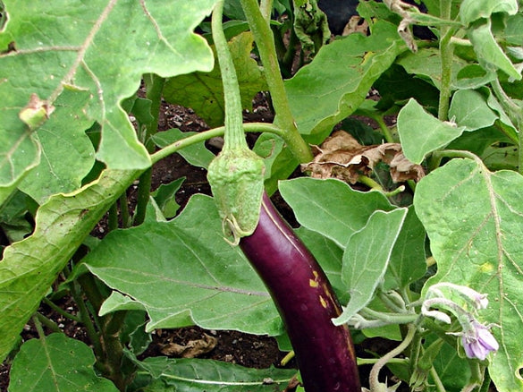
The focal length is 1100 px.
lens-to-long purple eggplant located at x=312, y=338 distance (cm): 74.1
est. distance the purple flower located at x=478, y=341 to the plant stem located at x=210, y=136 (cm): 24.7
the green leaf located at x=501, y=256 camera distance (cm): 73.4
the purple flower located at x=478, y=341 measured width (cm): 2.3
